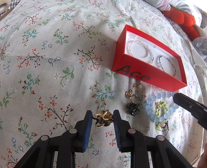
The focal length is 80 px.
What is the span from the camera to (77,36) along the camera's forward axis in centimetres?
18.6

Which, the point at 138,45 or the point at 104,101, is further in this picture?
the point at 138,45

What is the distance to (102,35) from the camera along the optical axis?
20.5cm

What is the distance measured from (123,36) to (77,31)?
0.110 metres

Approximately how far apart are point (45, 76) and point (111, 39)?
6.68 inches

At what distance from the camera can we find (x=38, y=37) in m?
0.155

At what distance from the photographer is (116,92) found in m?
0.176

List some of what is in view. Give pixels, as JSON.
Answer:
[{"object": "yellow-green bead bracelet", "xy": [161, 110]}, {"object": "gold ring", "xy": [103, 118]}]

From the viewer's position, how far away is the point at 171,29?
355 mm

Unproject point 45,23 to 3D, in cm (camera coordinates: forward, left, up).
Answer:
(16.9, 14.9, 16.2)

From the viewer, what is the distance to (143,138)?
0.212ft

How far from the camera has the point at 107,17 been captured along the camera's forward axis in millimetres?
250

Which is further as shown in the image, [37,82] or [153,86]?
[153,86]

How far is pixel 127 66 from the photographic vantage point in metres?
0.162

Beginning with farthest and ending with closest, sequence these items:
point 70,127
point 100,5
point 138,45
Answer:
point 100,5, point 138,45, point 70,127

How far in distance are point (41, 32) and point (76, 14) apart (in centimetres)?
11.9

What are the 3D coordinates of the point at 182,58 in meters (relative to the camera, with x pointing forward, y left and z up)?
(0.319, -0.369, 0.135)

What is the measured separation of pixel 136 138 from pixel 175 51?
1.451 feet
